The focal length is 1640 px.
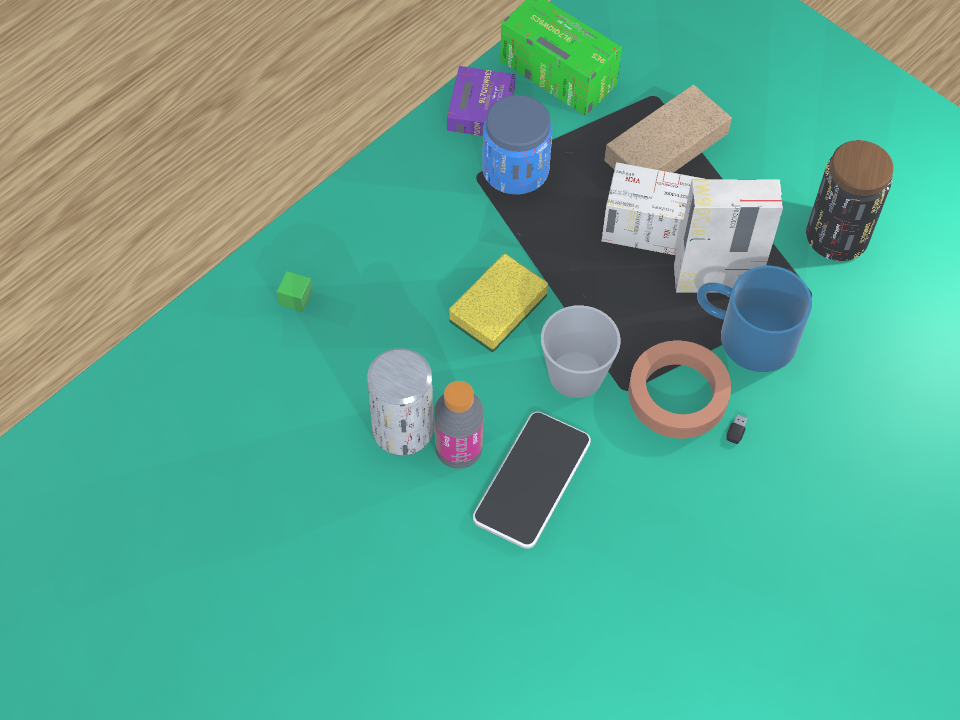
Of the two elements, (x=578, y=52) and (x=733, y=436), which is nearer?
(x=733, y=436)

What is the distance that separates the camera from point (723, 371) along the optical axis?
1.79 metres

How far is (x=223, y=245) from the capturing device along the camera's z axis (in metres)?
2.88

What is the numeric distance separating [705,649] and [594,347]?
0.36 meters

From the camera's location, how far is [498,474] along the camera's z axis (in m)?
1.74

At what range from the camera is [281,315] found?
184.7 cm

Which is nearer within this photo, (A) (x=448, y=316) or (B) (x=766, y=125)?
(A) (x=448, y=316)

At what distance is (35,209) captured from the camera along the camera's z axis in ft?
9.57

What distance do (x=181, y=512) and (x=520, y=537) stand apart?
358 millimetres

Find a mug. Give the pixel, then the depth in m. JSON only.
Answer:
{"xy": [764, 309], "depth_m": 1.853}

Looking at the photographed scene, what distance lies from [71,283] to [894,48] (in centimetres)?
159.7

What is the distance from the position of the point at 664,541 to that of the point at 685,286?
0.31m

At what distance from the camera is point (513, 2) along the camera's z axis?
3176mm

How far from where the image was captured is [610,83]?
2000 millimetres

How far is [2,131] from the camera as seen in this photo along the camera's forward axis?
9.852ft

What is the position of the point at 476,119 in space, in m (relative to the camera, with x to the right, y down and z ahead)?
(-0.004, -0.288, 1.957)

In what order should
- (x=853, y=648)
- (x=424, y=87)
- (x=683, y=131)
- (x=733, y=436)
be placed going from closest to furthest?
(x=853, y=648), (x=733, y=436), (x=683, y=131), (x=424, y=87)

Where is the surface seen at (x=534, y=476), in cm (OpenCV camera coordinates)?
(5.8, 12.4, 174.0)
